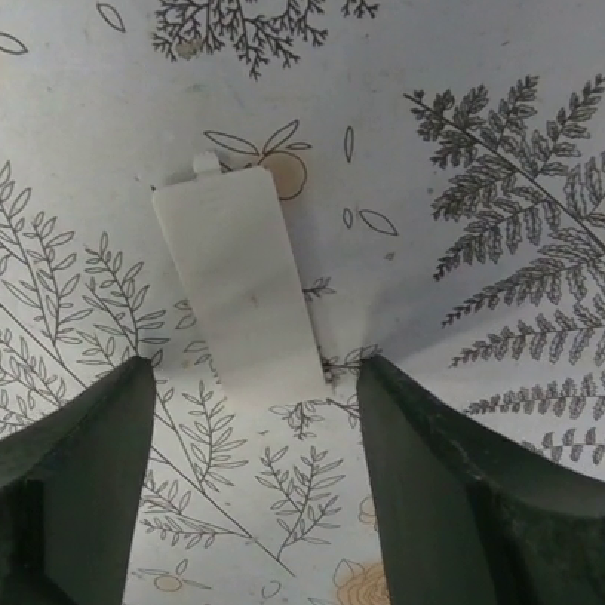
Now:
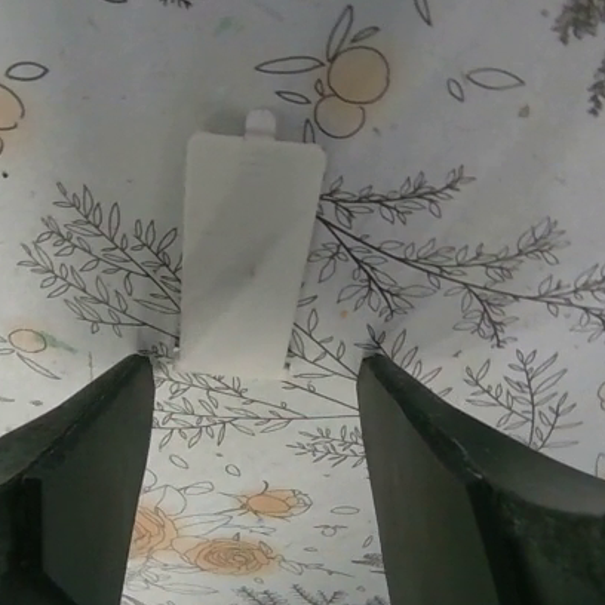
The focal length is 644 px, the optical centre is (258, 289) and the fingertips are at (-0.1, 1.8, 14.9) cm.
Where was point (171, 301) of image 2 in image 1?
[36, 295]
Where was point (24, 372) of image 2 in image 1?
out of view
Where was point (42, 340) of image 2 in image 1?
out of view
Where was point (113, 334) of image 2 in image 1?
out of view
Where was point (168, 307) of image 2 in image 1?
[30, 299]
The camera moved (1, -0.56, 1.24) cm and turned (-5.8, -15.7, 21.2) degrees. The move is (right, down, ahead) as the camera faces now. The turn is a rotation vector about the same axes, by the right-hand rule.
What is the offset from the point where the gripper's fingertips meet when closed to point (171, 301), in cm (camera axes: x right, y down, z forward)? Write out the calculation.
Match in image 1: (36, 295)
Lens distortion: small
Corrected for the turn = (36, 295) rotated by (5.8, 15.7, -21.2) degrees = (222, 277)
Parallax in x = 222 − 171 = 51 px
Pixels from centre = 222 − 258 = -36 px
Depth = (focal length × move right − pixels from centre × move ahead) ÷ parallax = (644 × 1 − (-36) × 1.24) ÷ 51 = (644 − (-44.64)) ÷ 51 = 688.64 ÷ 51 = 13.5 cm
Right of the camera = (x − centre x) × depth ÷ focal length = (171 − 258) × 13.5 ÷ 644 = -1.8 cm
Down from the camera = (y − centre y) × depth ÷ focal length = (301 − 289) × 13.5 ÷ 644 = 0.3 cm
Offset = (right, down, depth) − fingertips = (-1.8, 0.3, 13.5) − (-0.1, 1.8, 14.9) = (-1.7, -1.5, -1.4) cm
Between the fingers? no
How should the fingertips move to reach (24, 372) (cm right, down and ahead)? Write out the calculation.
Match in image 1: out of view, so can't triangulate
Depth ≈ 15.5 cm
Right of the camera = (x − centre x) × depth ÷ focal length = (24 − 258) × 15.5 ÷ 644 = -5.6 cm
Down from the camera = (y − centre y) × depth ÷ focal length = (372 − 289) × 15.5 ÷ 644 = 2.0 cm
Offset = (right, down, depth) − fingertips = (-5.6, 2.0, 15.5) − (-0.1, 1.8, 14.9) = (-5.5, 0.2, 0.6) cm
Between the fingers? no
